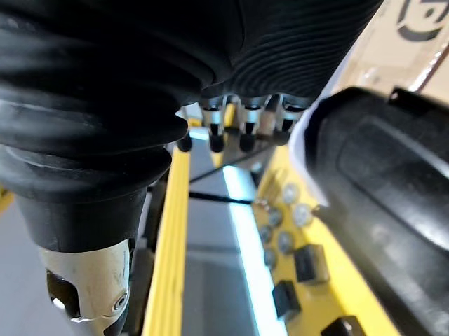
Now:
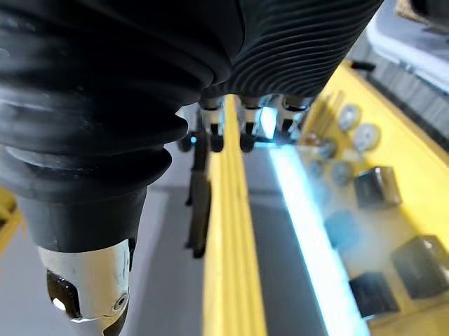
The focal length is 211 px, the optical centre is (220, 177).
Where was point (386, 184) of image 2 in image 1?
[317, 261]
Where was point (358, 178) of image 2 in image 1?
[297, 250]
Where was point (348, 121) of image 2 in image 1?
[290, 197]
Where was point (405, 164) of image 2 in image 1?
[330, 245]
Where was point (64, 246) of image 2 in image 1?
on the gripper
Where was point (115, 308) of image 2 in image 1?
on the gripper
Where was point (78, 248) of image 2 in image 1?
on the gripper
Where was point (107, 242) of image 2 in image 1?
on the gripper
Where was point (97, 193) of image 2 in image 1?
on the gripper
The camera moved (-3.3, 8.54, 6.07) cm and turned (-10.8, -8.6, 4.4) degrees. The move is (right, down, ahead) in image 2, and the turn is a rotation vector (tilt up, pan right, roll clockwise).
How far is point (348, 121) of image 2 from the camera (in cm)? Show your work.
In image 1: (290, 197)
Lens distortion: small
With the camera's turn undone = (290, 197) rotated by (10.8, 8.6, -4.4) degrees = (327, 150)
Disparity in y = 150 - 121 = 29 px
Pixels from centre = 150 - 177 = -27 px
Depth = (focal length * move down - pixels from centre * move ahead) / disparity = (211 * 8.54 - (-27) * 6.07) / 29 = (1801.94 - (-163.89)) / 29 = 1965.83 / 29 = 67.8 cm
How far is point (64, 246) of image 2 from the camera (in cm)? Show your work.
In image 1: it moves with the camera, so can't triangulate
Depth by eye: about 6.1 cm
